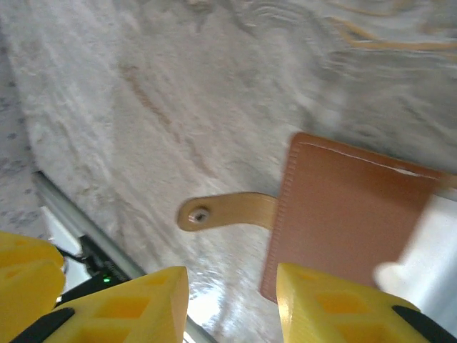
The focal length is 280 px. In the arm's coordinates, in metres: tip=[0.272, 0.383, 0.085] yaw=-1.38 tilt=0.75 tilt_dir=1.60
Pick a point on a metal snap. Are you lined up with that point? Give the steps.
Metal snap: pixel (199, 215)
Going straight down, the gripper lands at: (308, 218)
Gap right in the image ≈ -0.053 m
Gap up in the image ≈ -0.008 m
Image right, in the arm's axes = (cos(yaw), sin(yaw)) = (cos(-1.38), sin(-1.38)) = (0.190, -0.982)
Image up, in the arm's axes = (-sin(yaw), cos(yaw)) = (0.982, 0.190)
Move = gap right · image right + gap up · image up = -0.053 · (0.190, -0.982) + (-0.008) · (0.982, 0.190) = (-0.018, 0.051) m
New position = tip + move = (0.272, 0.383) + (-0.018, 0.051) = (0.254, 0.434) m
Distance to move = √((-0.018)² + 0.051²) = 0.054 m
Lined up (within 0.02 m)? 0.054 ≥ 0.02, so no
